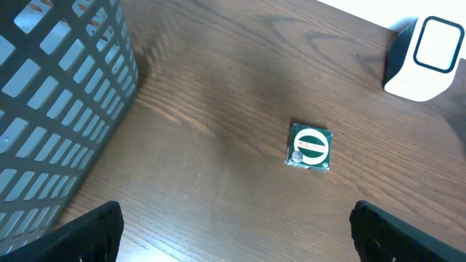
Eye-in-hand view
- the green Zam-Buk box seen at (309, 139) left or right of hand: Right
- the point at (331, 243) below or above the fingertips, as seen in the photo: Below
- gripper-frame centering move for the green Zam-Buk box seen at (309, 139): 4.6 inches to the right and 3.9 inches down
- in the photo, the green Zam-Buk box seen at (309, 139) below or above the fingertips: Above
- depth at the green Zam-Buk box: 14.4 inches
